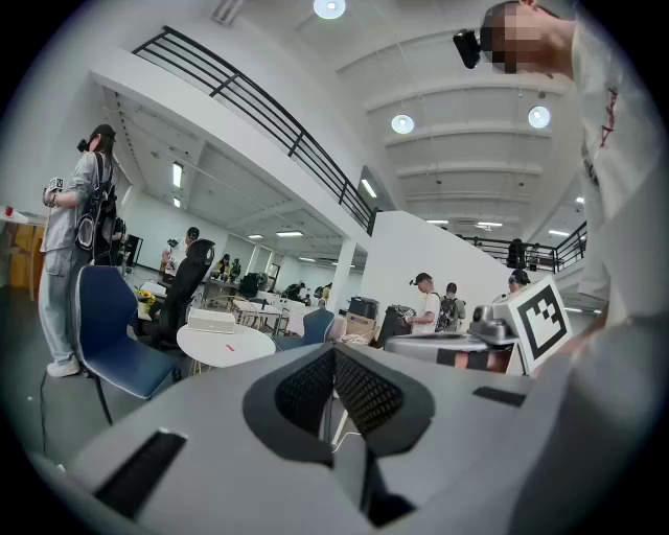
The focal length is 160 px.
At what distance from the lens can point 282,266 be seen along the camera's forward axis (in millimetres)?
5800

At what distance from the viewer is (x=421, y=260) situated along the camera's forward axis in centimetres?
362.4

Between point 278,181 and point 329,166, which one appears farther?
point 329,166

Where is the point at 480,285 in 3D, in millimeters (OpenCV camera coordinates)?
(3353, 430, 2839)

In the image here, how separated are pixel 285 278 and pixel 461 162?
7541 mm

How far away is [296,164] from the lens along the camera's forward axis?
7.281 ft

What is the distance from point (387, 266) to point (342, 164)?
2.857 meters

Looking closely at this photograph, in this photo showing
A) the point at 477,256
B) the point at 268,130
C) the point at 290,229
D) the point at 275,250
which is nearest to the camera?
the point at 268,130

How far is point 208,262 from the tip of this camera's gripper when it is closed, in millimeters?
1330

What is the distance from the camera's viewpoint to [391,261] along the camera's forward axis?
3.992 metres

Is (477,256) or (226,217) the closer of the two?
(477,256)

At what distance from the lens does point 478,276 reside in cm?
290.5

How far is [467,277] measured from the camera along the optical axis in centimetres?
302.3

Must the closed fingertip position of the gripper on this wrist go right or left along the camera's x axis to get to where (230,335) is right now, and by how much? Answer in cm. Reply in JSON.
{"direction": "left", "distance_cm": 55.9}

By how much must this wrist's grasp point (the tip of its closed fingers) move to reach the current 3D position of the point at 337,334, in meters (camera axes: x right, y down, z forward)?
(0.043, 0.964, 2.143)

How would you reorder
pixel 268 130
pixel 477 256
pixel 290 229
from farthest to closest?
pixel 290 229, pixel 477 256, pixel 268 130

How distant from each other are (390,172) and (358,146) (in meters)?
2.124

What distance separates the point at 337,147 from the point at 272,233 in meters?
3.360

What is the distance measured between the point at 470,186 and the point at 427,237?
3.723m

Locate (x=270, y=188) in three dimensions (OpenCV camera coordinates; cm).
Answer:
(-125.9, -156.1, 282.4)

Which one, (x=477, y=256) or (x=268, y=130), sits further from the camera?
(x=477, y=256)

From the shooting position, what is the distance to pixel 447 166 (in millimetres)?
4133

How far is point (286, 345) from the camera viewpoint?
140.0 cm

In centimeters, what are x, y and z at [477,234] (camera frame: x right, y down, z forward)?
(737.6, -167.6, 639.7)

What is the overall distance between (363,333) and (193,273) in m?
2.797

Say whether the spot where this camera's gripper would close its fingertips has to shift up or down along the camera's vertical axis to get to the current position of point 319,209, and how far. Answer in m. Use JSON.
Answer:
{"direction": "up", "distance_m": 1.098}

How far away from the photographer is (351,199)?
12.812 ft
